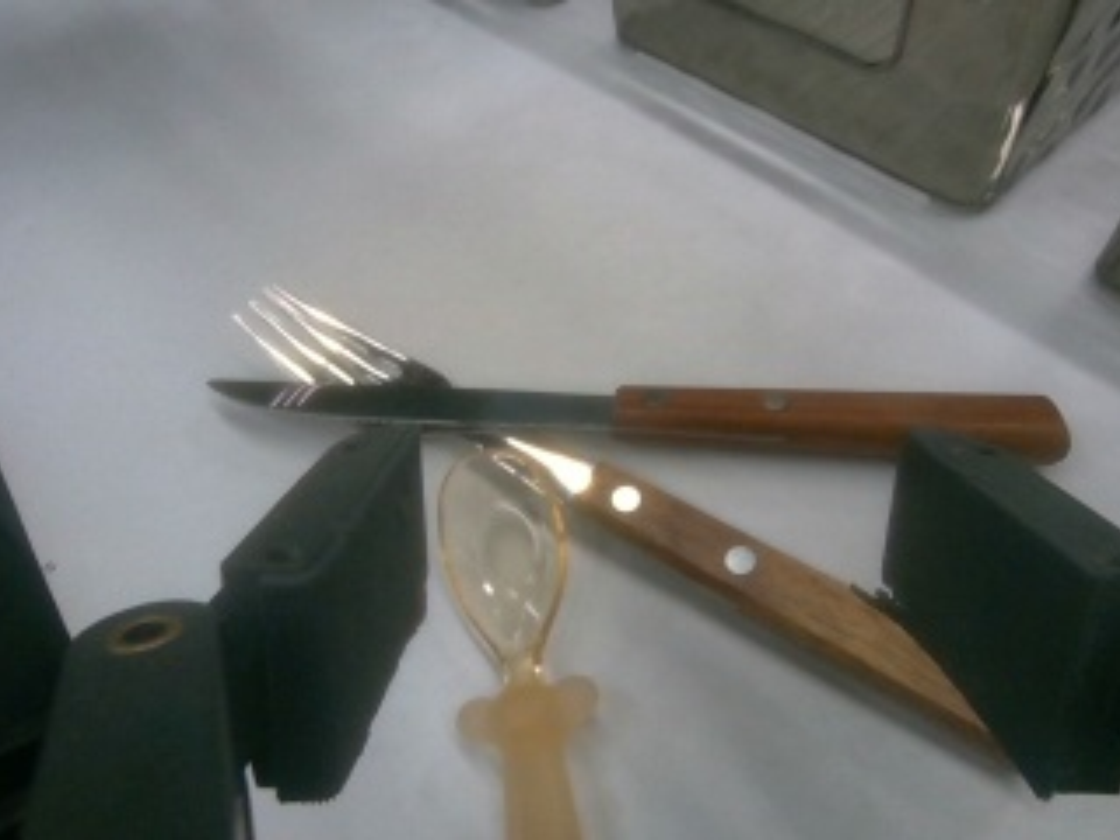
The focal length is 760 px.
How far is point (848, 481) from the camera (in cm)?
17.4
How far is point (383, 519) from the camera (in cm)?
8.2
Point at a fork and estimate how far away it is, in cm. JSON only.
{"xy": [782, 593], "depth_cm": 14.9}
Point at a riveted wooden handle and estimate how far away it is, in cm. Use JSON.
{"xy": [820, 421], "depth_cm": 16.9}
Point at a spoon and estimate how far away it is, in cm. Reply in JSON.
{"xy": [502, 533], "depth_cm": 17.6}
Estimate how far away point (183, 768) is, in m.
0.050
